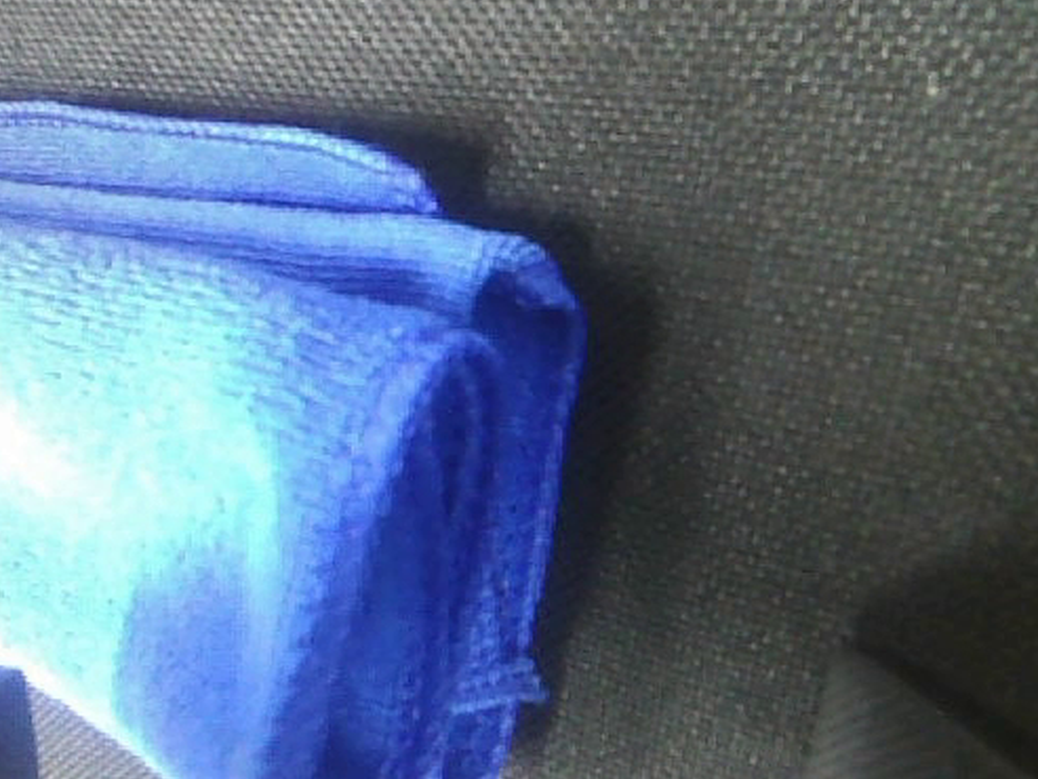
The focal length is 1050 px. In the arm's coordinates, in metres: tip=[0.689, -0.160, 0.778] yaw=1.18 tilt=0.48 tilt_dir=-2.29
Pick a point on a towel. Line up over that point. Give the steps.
Towel: at (28, 464)
Going straight down, the gripper lands at: (417, 734)
Error right in the image ≈ -0.044 m
Error up in the image ≈ 0.029 m
Image right, in the arm's axes = (cos(yaw), sin(yaw)) = (cos(1.18), sin(1.18)) = (0.381, 0.925)
Image up, in the arm's axes = (-sin(yaw), cos(yaw)) = (-0.925, 0.381)
Move = error right × image right + error up × image up = -0.044 × (0.381, 0.925) + 0.029 × (-0.925, 0.381) = (-0.044, -0.030) m
Goal = tip + move = (0.689, -0.160) + (-0.044, -0.030) = (0.645, -0.190) m
Distance to move = √((-0.044)² + (-0.030)²) = 0.053 m
Lined up already (within 0.02 m)? 0.053 ≥ 0.02, so no
